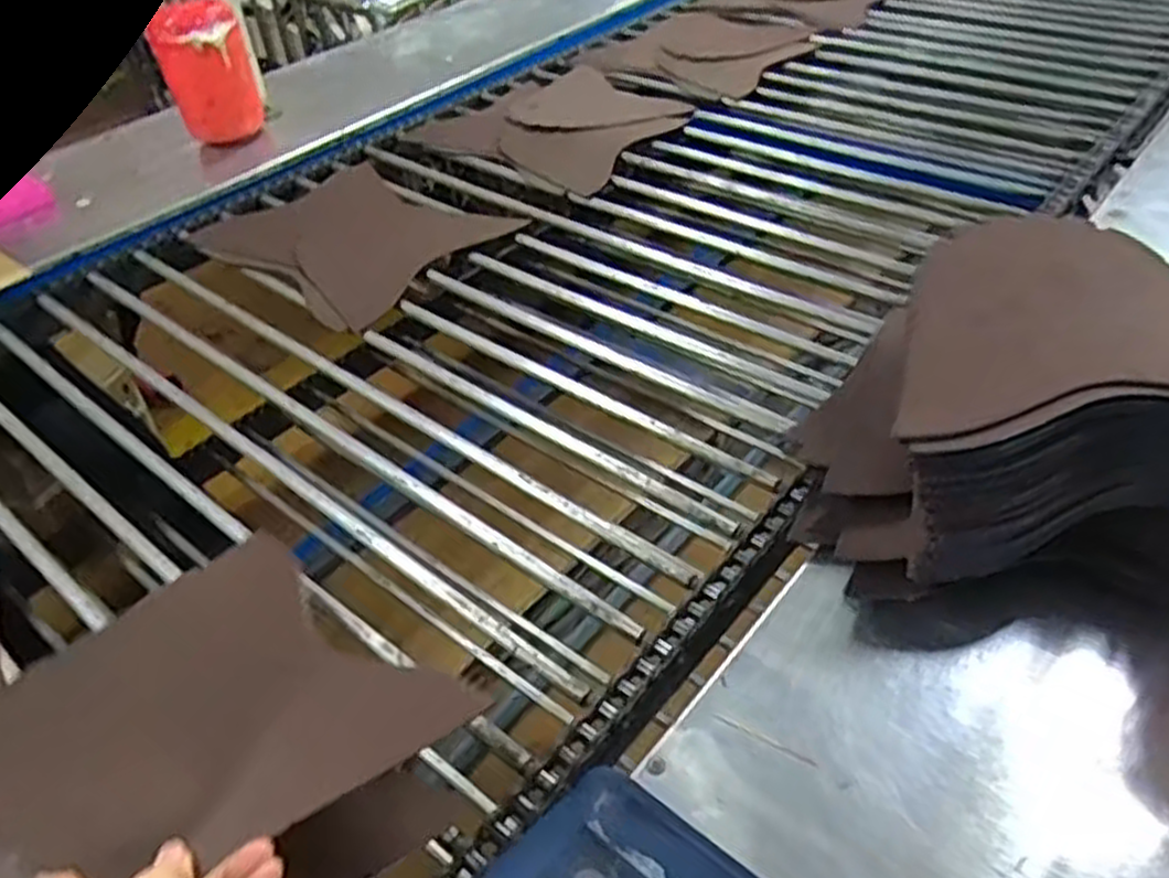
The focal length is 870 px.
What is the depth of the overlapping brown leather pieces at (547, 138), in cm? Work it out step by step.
Endpoints: (403, 138), (692, 109)
Physical size ≈ 41.0 cm
Apparent size = sqrt((692 - 403)^2 + (138 - 109)^2) = 290 px
Distance from the camera = focal length * physical size / apparent size = 870 * 41.0 / 290 = 123.0 cm
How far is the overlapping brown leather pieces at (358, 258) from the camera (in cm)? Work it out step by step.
Endpoints: (190, 241), (525, 221)
Physical size ≈ 39.5 cm
Apparent size = sqrt((525 - 190)^2 + (241 - 221)^2) = 336 px
Distance from the camera = focal length * physical size / apparent size = 870 * 39.5 / 336 = 102.3 cm
